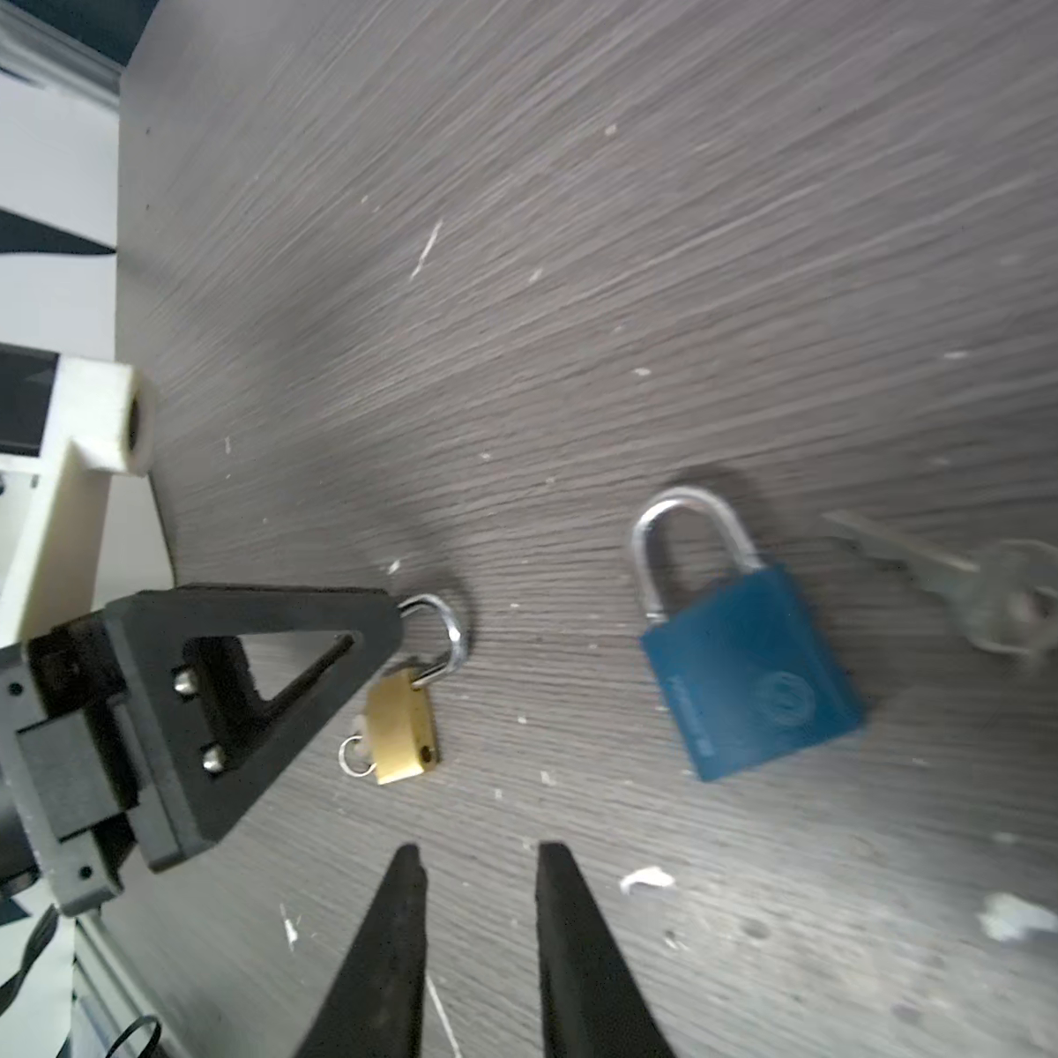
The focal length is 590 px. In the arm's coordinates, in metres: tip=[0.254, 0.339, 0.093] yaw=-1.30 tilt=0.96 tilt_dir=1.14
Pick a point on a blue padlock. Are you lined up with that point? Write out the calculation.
Blue padlock: at (747, 678)
Where the gripper would land if lowered straight down: (477, 874)
Offset right in the picture ≈ 0.017 m
Offset up in the picture ≈ 0.024 m
Picture right, in the arm's axes = (cos(yaw), sin(yaw)) = (cos(-1.30), sin(-1.30)) = (0.267, -0.964)
Picture up, in the arm's axes = (-sin(yaw), cos(yaw)) = (0.964, 0.267)
Move = offset right × picture right + offset up × picture up = 0.017 × (0.267, -0.964) + 0.024 × (0.964, 0.267) = (0.028, -0.010) m
Goal = tip + move = (0.254, 0.339) + (0.028, -0.010) = (0.282, 0.329) m
Distance to move = √(0.028² + (-0.010)²) = 0.030 m
Lined up (within 0.02 m)? 0.030 ≥ 0.02, so no
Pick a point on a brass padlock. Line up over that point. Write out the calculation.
Brass padlock: at (403, 733)
Where the gripper would land if lowered straight down: (477, 874)
Offset right in the picture ≈ -0.106 m
Offset up in the picture ≈ -0.005 m (as if seen from straight overhead; perspective puts the point's pixel above the landing spot)
Picture right, in the arm's axes = (cos(yaw), sin(yaw)) = (cos(-1.30), sin(-1.30)) = (0.267, -0.964)
Picture up, in the arm's axes = (-sin(yaw), cos(yaw)) = (0.964, 0.267)
Move = offset right × picture right + offset up × picture up = -0.106 × (0.267, -0.964) + (-0.005) × (0.964, 0.267) = (-0.033, 0.101) m
Goal = tip + move = (0.254, 0.339) + (-0.033, 0.101) = (0.221, 0.440) m
Distance to move = √((-0.033)² + 0.101²) = 0.106 m
Lined up already (within 0.02 m)? 0.106 ≥ 0.02, so no
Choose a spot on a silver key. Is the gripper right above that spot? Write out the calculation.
Silver key: at (958, 572)
Where the gripper would land if lowered straight down: (477, 874)
Offset right in the picture ≈ 0.052 m
Offset up in the picture ≈ 0.045 m
Picture right, in the arm's axes = (cos(yaw), sin(yaw)) = (cos(-1.30), sin(-1.30)) = (0.267, -0.964)
Picture up, in the arm's axes = (-sin(yaw), cos(yaw)) = (0.964, 0.267)
Move = offset right × picture right + offset up × picture up = 0.052 × (0.267, -0.964) + 0.045 × (0.964, 0.267) = (0.057, -0.038) m
Goal = tip + move = (0.254, 0.339) + (0.057, -0.038) = (0.311, 0.301) m
Distance to move = √(0.057² + (-0.038)²) = 0.069 m
Lined up (within 0.02 m)? 0.069 ≥ 0.02, so no
